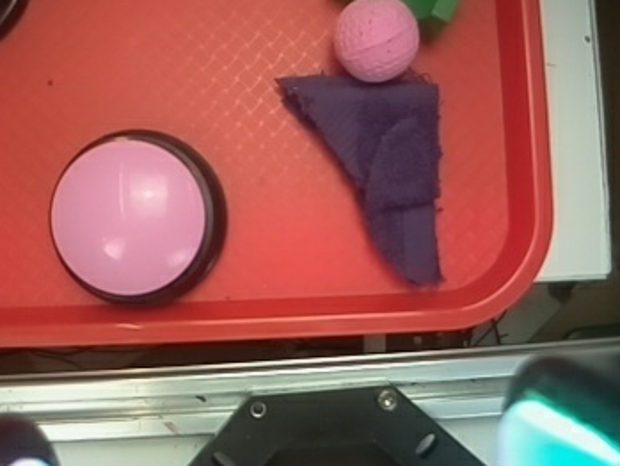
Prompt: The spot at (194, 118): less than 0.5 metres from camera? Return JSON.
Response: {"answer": true}

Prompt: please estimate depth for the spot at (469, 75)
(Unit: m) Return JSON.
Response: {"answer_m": 0.312}

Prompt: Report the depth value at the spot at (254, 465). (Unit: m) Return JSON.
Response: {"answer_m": 0.262}

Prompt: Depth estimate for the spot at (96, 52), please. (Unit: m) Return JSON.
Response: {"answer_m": 0.300}

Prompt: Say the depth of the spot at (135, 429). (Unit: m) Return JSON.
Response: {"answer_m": 0.280}

